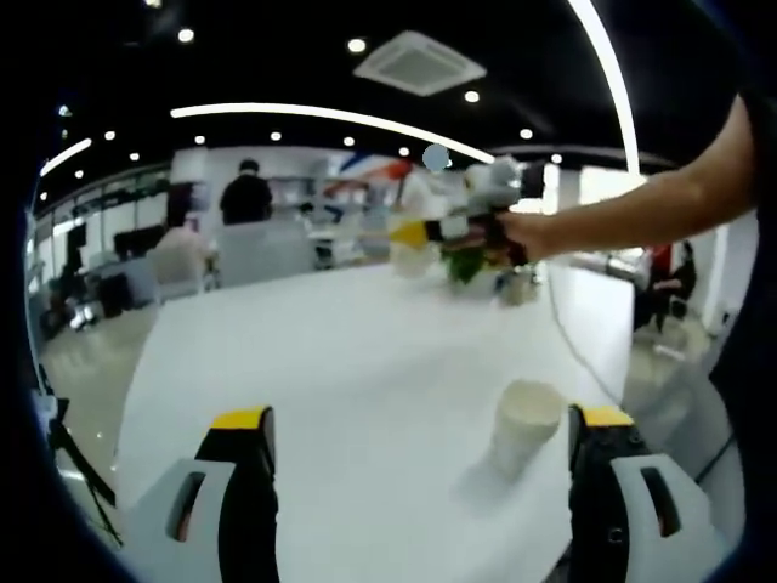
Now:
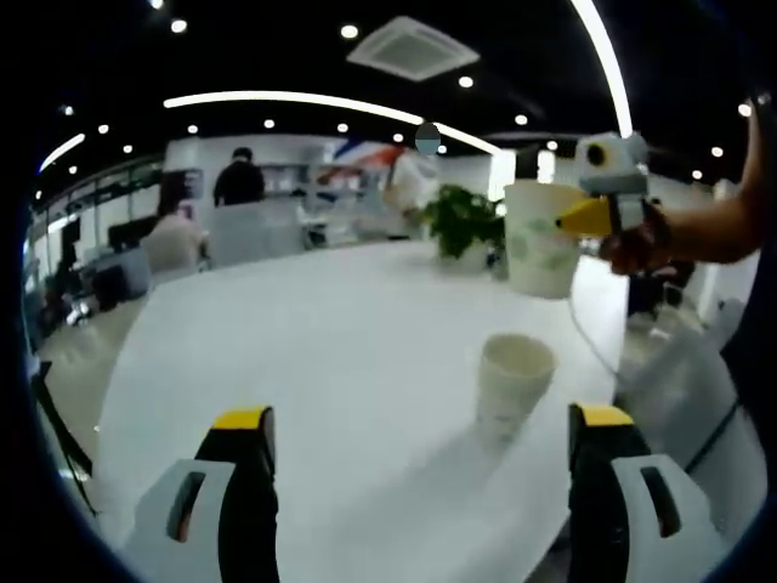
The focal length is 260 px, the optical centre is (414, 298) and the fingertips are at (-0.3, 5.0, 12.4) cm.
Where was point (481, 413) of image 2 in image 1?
[490, 441]
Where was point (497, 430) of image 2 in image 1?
[506, 459]
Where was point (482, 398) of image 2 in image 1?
[491, 425]
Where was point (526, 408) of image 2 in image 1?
[534, 449]
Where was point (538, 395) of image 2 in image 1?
[546, 438]
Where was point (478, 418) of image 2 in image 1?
[488, 446]
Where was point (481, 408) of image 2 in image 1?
[490, 436]
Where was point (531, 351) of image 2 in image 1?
[544, 393]
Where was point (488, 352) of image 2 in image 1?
[504, 389]
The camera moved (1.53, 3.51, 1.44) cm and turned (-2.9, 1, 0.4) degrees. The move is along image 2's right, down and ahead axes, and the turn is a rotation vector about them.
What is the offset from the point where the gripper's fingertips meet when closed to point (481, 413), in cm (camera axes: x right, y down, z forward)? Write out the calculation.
Match in image 1: (490, 441)
Lens distortion: too large to triangulate
Estimated depth ≈ 24.0 cm
Right of the camera ≈ 6.9 cm
Down from the camera ≈ 11.8 cm
From the fingertips = (right, down, depth) − fingertips = (6.9, 11.8, 24.0) − (-0.3, 5.0, 12.4) = (7.2, 6.8, 11.6) cm
Between the fingers? no
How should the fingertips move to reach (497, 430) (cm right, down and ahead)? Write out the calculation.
Match in image 1: (506, 459)
Lens distortion: too large to triangulate
Estimated depth ≈ 23.3 cm
Right of the camera ≈ 8.6 cm
Down from the camera ≈ 13.6 cm
From the fingertips = (right, down, depth) − fingertips = (8.6, 13.6, 23.3) − (-0.3, 5.0, 12.4) = (8.9, 8.6, 10.9) cm
Between the fingers? no
